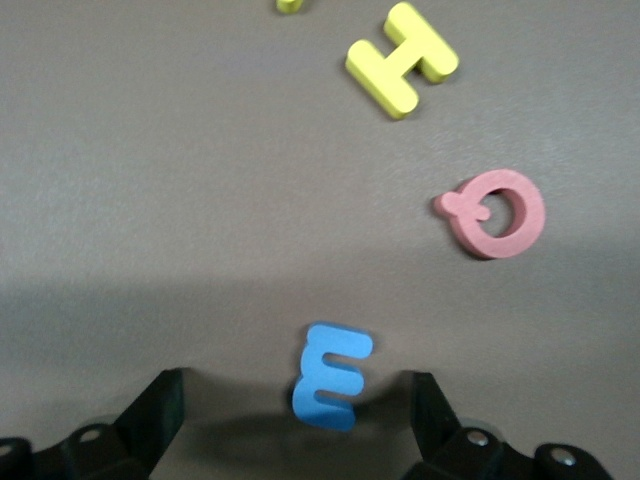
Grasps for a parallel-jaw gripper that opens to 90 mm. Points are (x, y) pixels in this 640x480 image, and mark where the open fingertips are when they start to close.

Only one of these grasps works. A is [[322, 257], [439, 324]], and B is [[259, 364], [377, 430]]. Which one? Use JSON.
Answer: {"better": "B", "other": "misses"}

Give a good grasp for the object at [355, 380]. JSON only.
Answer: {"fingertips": [[268, 358], [388, 385]]}

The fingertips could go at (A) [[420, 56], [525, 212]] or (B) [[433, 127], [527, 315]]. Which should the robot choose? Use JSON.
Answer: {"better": "B", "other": "finger_hits_object"}

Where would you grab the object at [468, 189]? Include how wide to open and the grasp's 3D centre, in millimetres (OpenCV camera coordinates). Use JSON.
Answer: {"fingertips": [[481, 145], [502, 285]], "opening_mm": 53, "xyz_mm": [64, -11, 145]}

